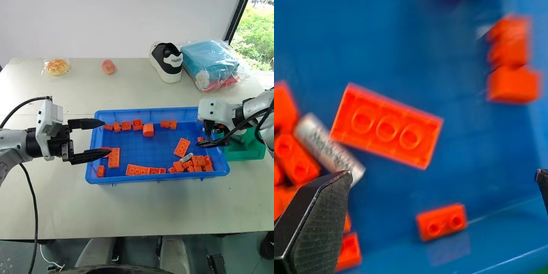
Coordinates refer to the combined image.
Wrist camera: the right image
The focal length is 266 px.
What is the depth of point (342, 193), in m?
0.093
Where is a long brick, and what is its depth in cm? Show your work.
Pixel: (387, 124)
Edge pixels: (338, 111), (436, 143)
Size in the image = sqrt((436 - 338)**2 + (143 - 111)**2) = 103 px
Real size ~ 6.2 cm
Distance = focal length * real size / size in the image = 266 * 6.2 / 103 = 16.0 cm
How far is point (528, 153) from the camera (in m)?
0.193
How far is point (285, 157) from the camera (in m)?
0.142
